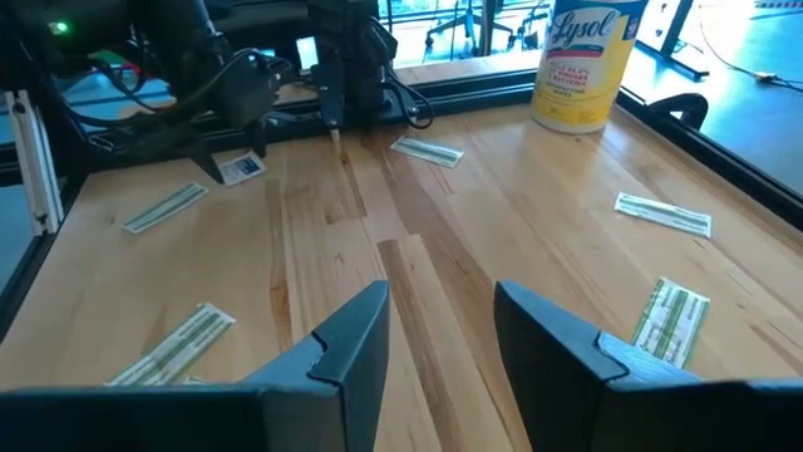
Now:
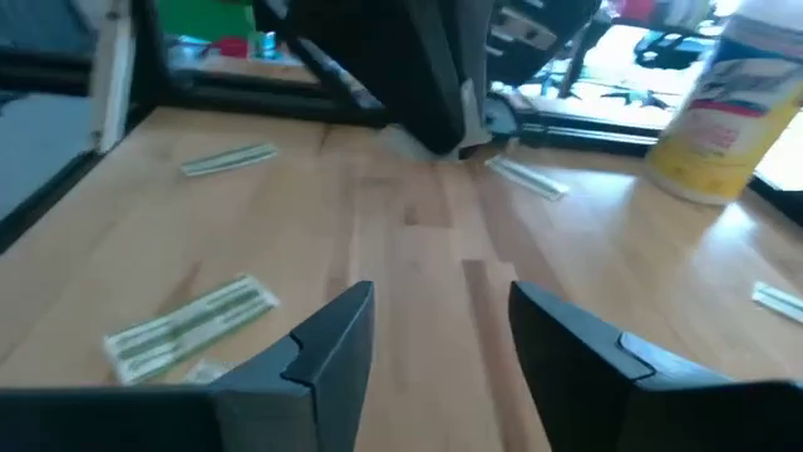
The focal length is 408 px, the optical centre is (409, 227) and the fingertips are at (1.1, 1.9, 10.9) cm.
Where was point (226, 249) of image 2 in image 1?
[183, 287]
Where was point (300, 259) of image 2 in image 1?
[245, 279]
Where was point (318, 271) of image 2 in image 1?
[261, 285]
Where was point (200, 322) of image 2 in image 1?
[177, 350]
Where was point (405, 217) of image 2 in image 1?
[326, 217]
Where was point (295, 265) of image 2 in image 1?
[242, 285]
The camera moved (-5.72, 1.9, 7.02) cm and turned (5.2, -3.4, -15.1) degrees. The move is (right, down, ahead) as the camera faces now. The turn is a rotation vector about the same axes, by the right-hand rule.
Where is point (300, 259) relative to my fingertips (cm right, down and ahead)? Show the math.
In image 1: (245, 279)
Lens distortion: small
Corrected for the turn = (245, 279) rotated by (-5.2, 3.4, 15.1) degrees = (258, 274)
Parallax in x = 258 - 300 = -42 px
Pixels from centre = 258 - 409 = -151 px
Depth = (focal length * move right - pixels from centre * move ahead) / parallax = (408 * (-5.72) - (-151) * 7.02) / (-42) = (-2333.76 - (-1060.02)) / (-42) = -1273.74 / (-42) = 30.3 cm
Right of the camera = (x - centre x) * depth / focal length = (300 - 409) * 30.3 / 408 = -8.1 cm
Down from the camera = (y - centre y) * depth / focal length = (259 - 227) * 30.3 / 408 = 2.4 cm
Offset = (right, down, depth) - fingertips = (-8.1, 2.4, 30.3) - (1.1, 1.9, 10.9) = (-9.2, 0.5, 19.4) cm
Would the fingertips close on that exact spot? no
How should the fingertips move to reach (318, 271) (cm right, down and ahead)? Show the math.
In image 1: (261, 285)
Lens distortion: small
Corrected for the turn = (261, 285) rotated by (-5.2, 3.4, 15.1) degrees = (271, 284)
Parallax in x = 271 - 318 = -47 px
Pixels from centre = 271 - 409 = -138 px
Depth = (focal length * move right - pixels from centre * move ahead) / parallax = (408 * (-5.72) - (-138) * 7.02) / (-47) = (-2333.76 - (-968.76)) / (-47) = -1365 / (-47) = 29.0 cm
Right of the camera = (x - centre x) * depth / focal length = (318 - 409) * 29.0 / 408 = -6.5 cm
Down from the camera = (y - centre y) * depth / focal length = (271 - 227) * 29.0 / 408 = 3.1 cm
Offset = (right, down, depth) - fingertips = (-6.5, 3.1, 29.0) - (1.1, 1.9, 10.9) = (-7.6, 1.2, 18.1) cm
Would the fingertips close on that exact spot? no
